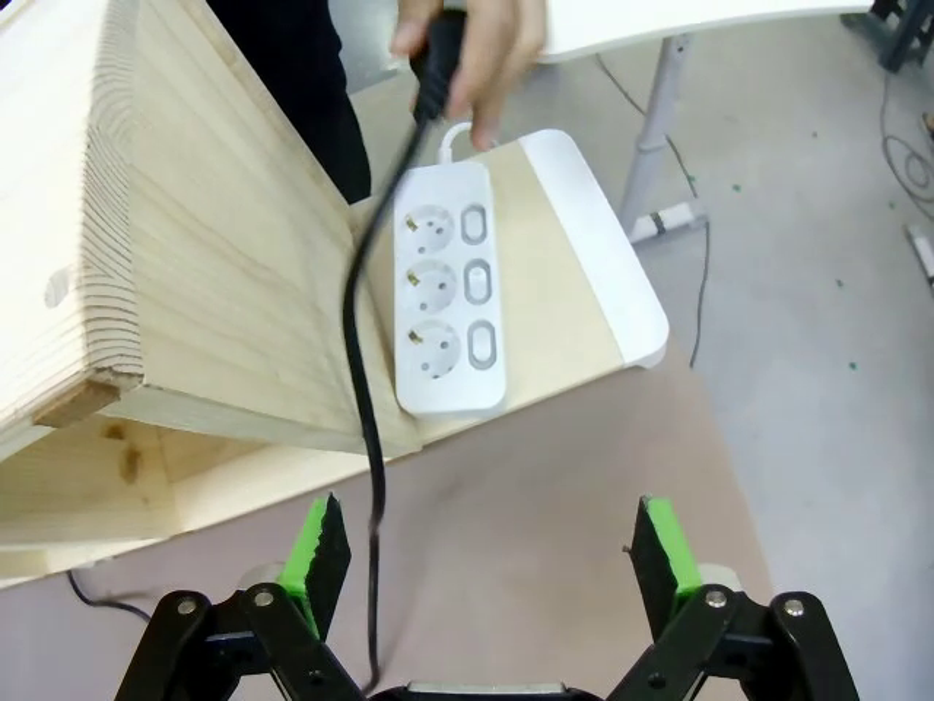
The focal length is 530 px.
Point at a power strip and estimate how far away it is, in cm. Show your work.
Position in the image: (448, 305)
Edge pixels: (396, 291), (500, 288)
Size in pixels = sqrt((500 - 396)**2 + (291 - 288)**2) = 104 px
Physical size ~ 7.1 cm
Distance from the camera = focal length * physical size / size in pixels = 530 * 7.1 / 104 = 36.2 cm
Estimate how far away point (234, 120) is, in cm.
19.6
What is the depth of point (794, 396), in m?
1.245
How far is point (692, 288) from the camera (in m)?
1.353
